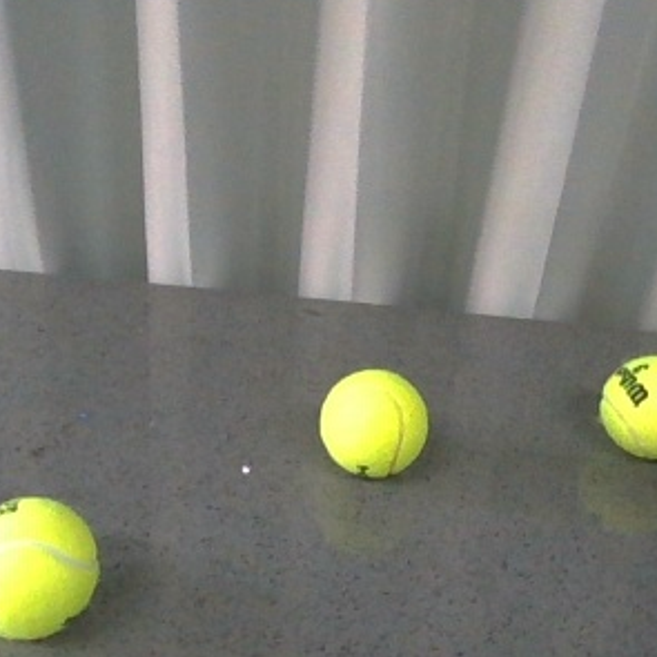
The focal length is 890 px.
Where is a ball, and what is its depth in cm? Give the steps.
Position in the image: (373, 408)
Edge pixels: (374, 370), (374, 477)
Span in pixels = 477 − 370 = 107 px
Actual span ≈ 6.5 cm
Distance = focal length × actual span / span in pixels = 890 × 6.5 / 107 = 54.1 cm
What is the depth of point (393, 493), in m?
0.546
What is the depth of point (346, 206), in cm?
71.3
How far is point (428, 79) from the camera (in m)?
0.661
